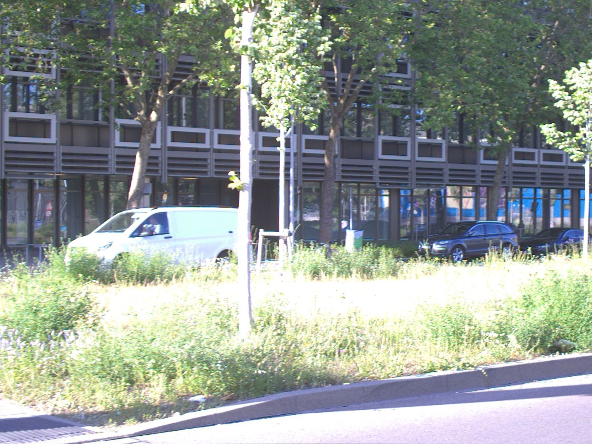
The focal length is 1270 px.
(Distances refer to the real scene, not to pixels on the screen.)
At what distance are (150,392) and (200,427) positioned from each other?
105cm

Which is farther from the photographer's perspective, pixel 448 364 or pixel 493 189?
pixel 493 189

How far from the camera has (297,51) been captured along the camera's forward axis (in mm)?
24707

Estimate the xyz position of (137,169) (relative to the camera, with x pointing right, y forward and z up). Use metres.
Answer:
(-6.48, 51.94, 2.14)

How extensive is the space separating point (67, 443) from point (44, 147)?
42.2m

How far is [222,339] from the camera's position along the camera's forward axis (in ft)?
33.3

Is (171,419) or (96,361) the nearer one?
(171,419)

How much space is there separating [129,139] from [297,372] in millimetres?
42704

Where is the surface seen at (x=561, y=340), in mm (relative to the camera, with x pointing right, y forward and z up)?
(2478, 11814, -1104)

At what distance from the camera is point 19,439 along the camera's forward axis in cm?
767

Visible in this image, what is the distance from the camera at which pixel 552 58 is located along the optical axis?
182 feet

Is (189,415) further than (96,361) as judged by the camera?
No

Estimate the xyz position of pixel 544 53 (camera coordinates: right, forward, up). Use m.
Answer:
(9.81, 49.88, 6.60)

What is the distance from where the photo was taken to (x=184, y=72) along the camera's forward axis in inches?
1794

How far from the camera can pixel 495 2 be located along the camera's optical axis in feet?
180

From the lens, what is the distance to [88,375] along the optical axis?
926 cm

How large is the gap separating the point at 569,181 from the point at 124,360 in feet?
207

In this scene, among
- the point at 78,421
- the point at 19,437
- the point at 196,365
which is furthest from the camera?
the point at 196,365

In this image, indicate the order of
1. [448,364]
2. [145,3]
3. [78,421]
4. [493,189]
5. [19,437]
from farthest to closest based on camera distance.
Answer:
[493,189]
[145,3]
[448,364]
[78,421]
[19,437]

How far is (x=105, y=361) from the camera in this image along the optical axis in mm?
9575

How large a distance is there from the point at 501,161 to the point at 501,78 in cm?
1341

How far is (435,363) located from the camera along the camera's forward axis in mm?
10640

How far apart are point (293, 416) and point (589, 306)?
4.21 meters
